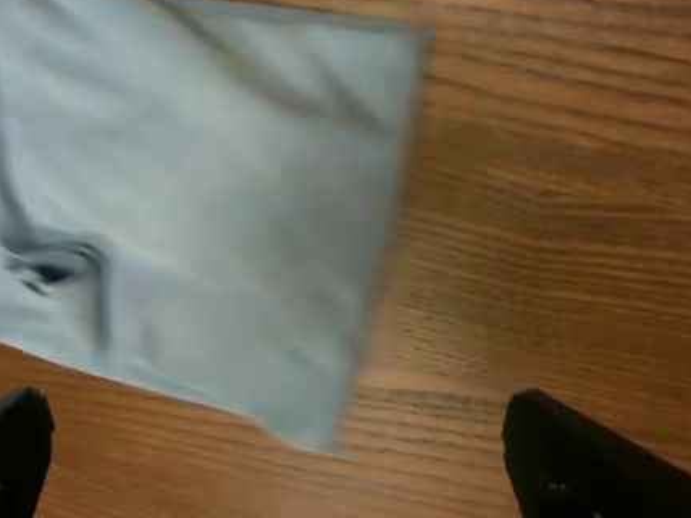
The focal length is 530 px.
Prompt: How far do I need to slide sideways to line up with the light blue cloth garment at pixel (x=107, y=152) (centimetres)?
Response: 7.8 cm left

